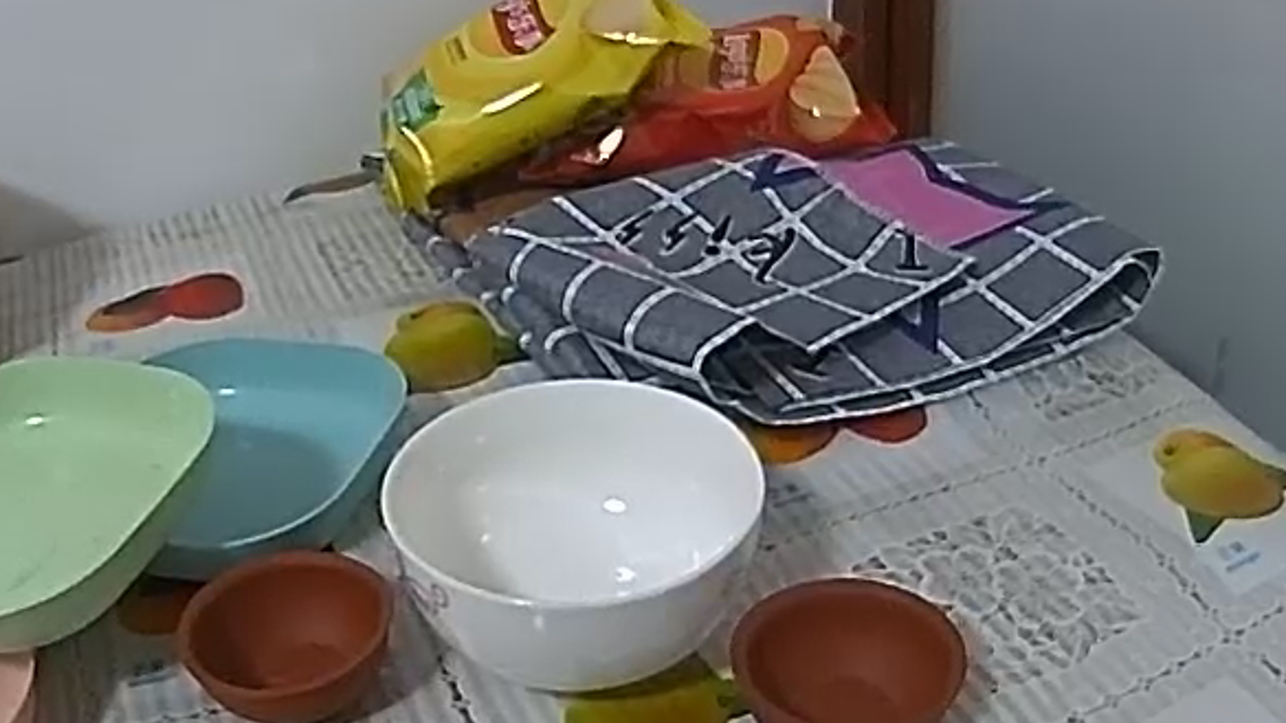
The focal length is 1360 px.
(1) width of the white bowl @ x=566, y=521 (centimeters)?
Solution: My estimate is 11.7 cm.
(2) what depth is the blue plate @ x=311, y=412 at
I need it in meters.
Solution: It's roughly 0.567 m from the lens.
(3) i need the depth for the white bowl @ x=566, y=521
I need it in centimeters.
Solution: 48.1 cm or so.
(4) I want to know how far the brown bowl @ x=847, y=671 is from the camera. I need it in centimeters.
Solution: The brown bowl @ x=847, y=671 sits about 43.0 cm away.
